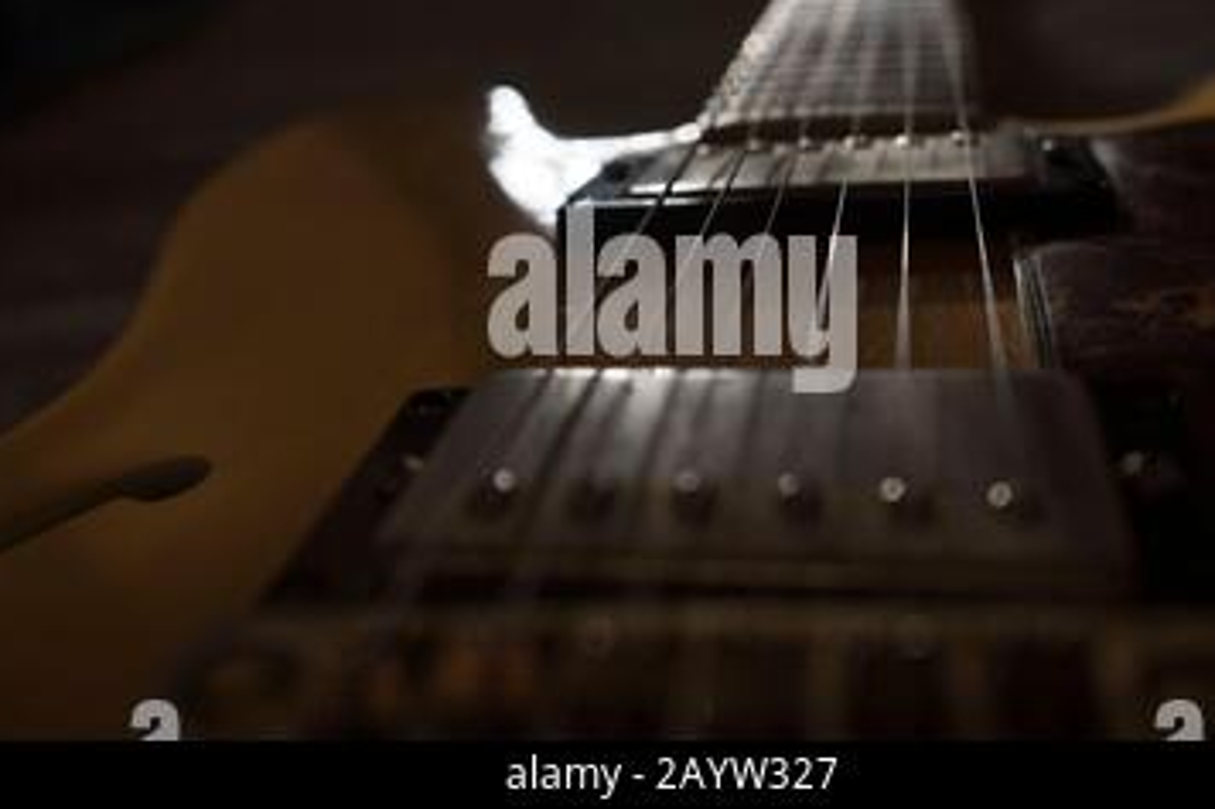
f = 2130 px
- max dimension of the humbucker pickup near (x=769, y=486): 67 millimetres
